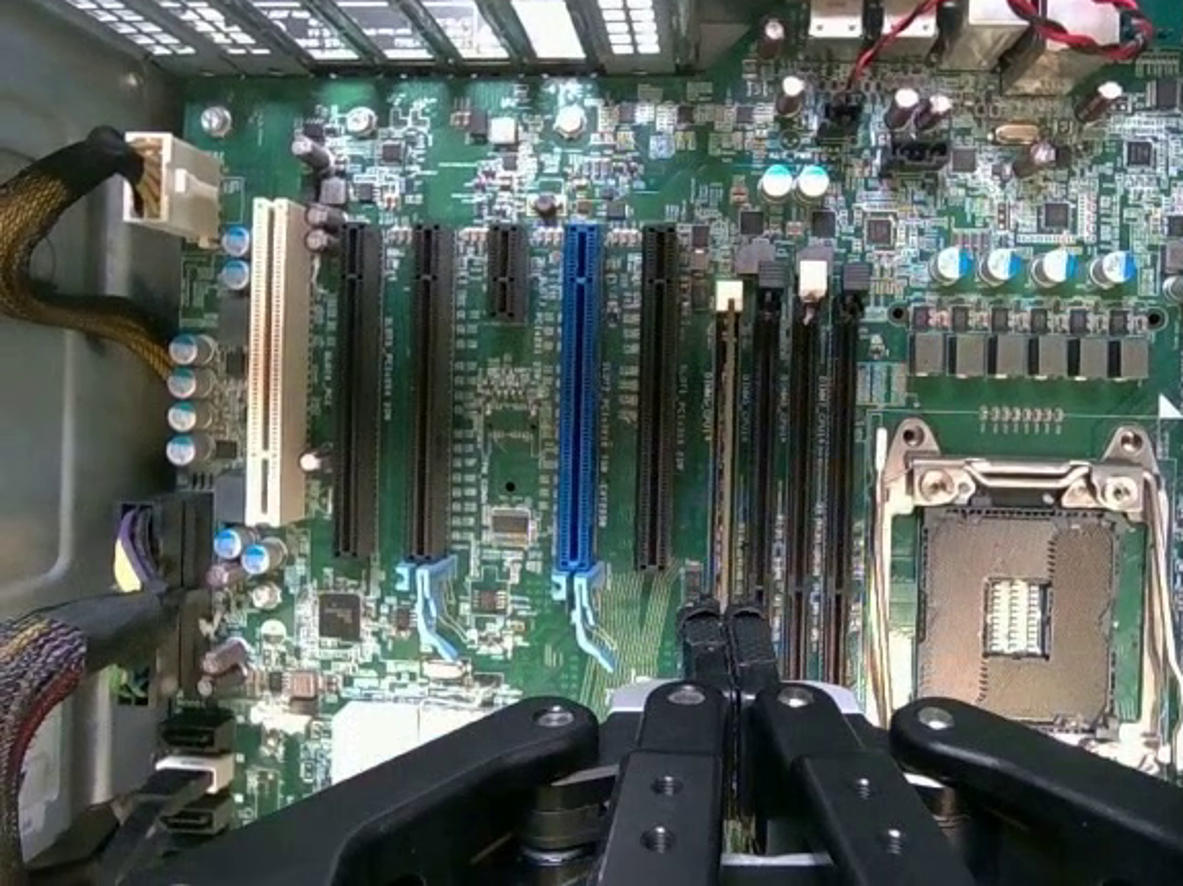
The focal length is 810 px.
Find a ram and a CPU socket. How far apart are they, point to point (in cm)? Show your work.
Ram: pixel (727, 436), depth: about 19.3 cm
CPU socket: pixel (1013, 609), depth: about 21.0 cm
Difference across the image: about 8.9 cm
Depth difference = 21.0 - 19.3 = 1.7 cm
Total distance = sqrt(difference across the image^2 + depth difference^2) = sqrt(8.9^2 + 1.7^2) = 9.1 cm
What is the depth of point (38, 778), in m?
0.200
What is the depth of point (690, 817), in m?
0.078
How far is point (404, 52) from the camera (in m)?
0.211
